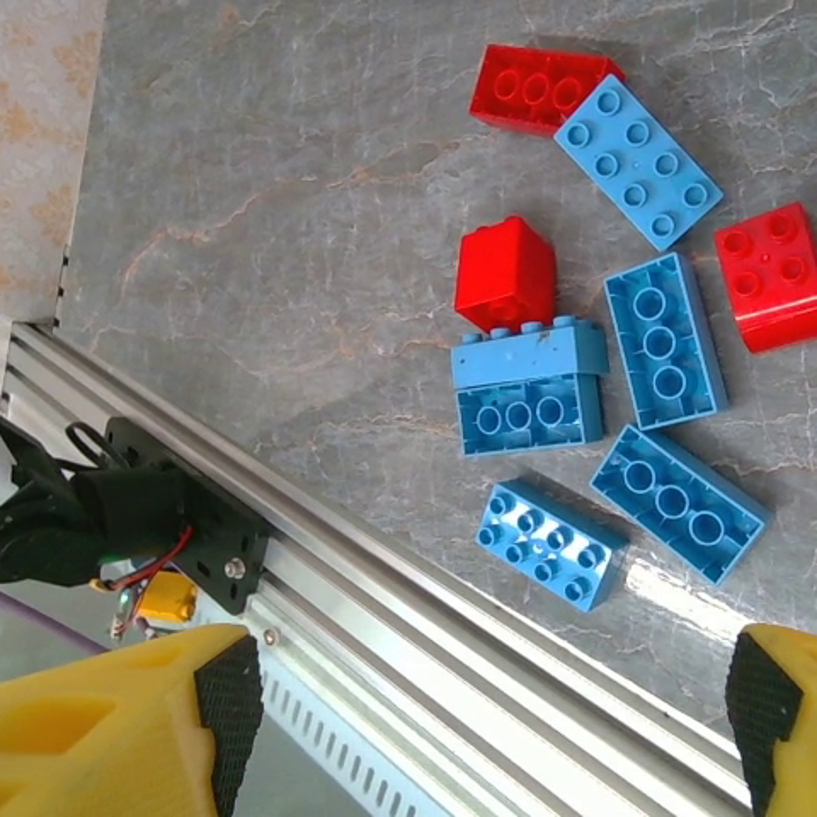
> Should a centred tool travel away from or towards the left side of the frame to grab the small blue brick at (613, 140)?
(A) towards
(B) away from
(B) away from
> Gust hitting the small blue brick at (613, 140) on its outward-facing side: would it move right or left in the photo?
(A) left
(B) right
(A) left
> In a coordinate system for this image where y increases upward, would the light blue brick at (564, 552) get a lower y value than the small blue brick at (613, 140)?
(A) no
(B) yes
(B) yes
